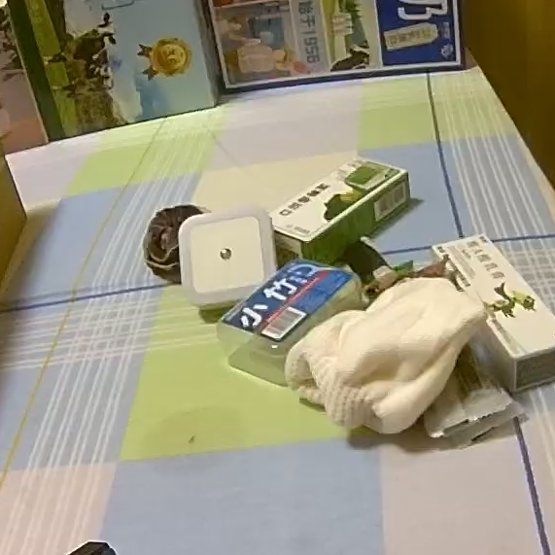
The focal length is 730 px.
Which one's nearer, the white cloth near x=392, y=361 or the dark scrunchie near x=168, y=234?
The white cloth is the nearer one.

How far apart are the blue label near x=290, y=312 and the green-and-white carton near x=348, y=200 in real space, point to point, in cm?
It comes to 13.0 cm.

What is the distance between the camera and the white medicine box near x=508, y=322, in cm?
Around 40.7 cm.

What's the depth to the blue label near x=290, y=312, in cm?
Depth: 43.1 cm.

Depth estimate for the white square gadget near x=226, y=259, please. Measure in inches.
18.8 in or so.

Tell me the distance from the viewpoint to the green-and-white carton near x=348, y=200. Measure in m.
Around 0.519 m.

